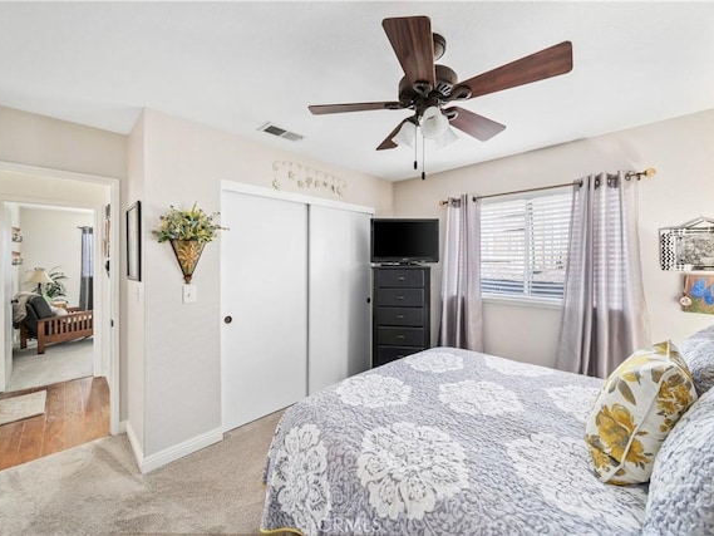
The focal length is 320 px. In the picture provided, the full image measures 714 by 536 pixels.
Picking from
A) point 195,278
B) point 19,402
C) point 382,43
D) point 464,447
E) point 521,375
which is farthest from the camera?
point 19,402

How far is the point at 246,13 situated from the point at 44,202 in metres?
3.28

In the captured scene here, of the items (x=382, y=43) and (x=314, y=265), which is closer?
(x=382, y=43)

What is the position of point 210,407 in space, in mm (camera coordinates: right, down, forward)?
(-1120, 1066, 2437)

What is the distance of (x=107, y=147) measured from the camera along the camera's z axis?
2.47 metres

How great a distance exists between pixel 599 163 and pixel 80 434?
4.66 m

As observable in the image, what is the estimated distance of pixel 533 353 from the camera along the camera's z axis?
2849mm

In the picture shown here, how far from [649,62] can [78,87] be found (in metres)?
3.12

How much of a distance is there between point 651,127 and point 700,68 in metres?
0.72

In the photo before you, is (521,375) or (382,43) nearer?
(382,43)

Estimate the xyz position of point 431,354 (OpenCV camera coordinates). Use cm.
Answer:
(53, 63, 227)

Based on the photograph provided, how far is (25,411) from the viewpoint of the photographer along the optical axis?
115 inches

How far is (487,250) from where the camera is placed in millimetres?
3211

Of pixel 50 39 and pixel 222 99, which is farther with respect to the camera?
pixel 222 99

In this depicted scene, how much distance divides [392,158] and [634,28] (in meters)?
1.96

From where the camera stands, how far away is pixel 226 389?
263 cm

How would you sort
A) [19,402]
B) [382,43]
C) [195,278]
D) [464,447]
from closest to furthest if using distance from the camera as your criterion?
[464,447] → [382,43] → [195,278] → [19,402]

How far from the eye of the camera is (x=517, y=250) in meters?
3.02

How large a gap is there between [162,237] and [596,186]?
3.22 meters

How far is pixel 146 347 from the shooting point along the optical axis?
2.12 metres

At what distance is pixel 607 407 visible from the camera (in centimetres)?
108

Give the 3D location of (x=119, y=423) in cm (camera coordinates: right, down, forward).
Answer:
(-189, 124, 255)

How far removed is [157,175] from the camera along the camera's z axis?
7.13 feet
